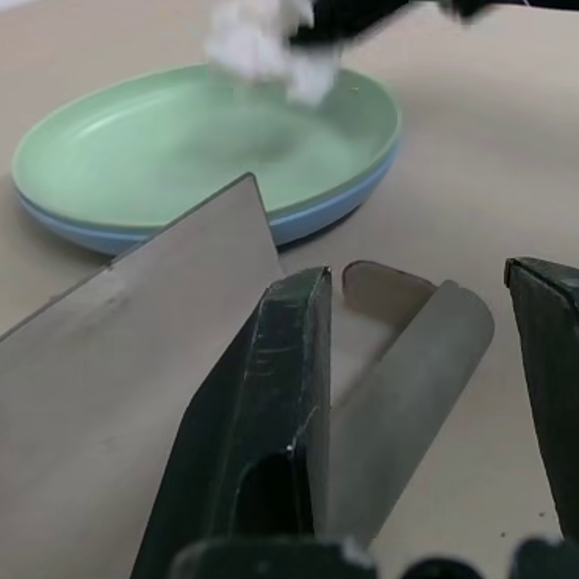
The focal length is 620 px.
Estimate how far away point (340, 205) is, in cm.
27.3
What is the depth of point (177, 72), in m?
0.411
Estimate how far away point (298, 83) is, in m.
0.297
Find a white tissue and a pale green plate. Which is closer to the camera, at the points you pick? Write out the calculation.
White tissue: pixel (244, 44), depth ~ 28.2 cm
Pale green plate: pixel (136, 151), depth ~ 34.9 cm
Comparison: 28.2 < 34.9
Closer: white tissue
